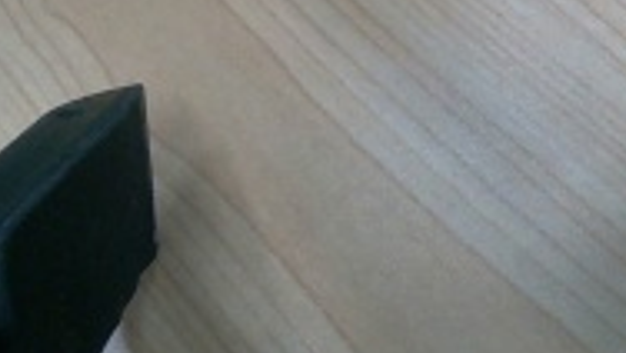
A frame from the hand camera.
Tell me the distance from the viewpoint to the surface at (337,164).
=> 0.108 metres.
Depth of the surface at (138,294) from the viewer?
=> 0.103 metres.
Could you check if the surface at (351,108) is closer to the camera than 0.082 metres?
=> Nope.
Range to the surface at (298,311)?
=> 0.100 metres.
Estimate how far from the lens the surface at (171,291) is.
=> 0.103 metres.
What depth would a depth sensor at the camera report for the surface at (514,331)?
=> 0.097 metres.
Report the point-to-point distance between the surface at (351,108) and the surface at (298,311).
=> 0.031 metres.
